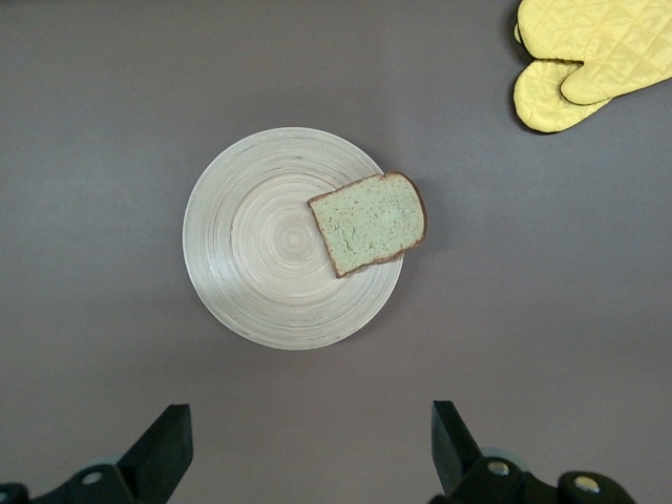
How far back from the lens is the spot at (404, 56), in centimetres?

It's about 55.6 cm away.

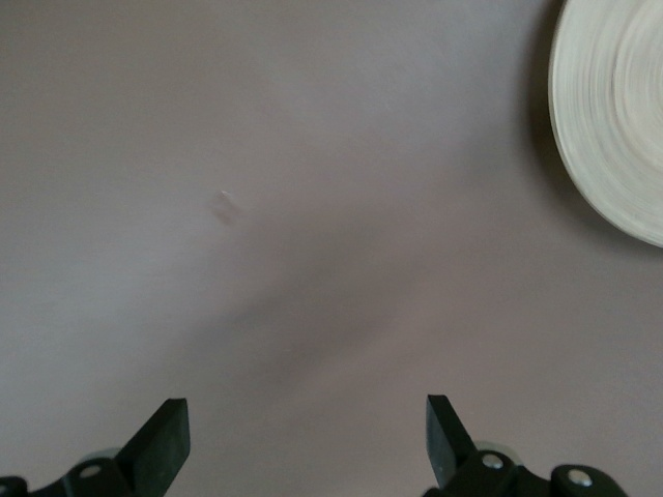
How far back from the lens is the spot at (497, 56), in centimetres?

It's about 33.8 cm away.

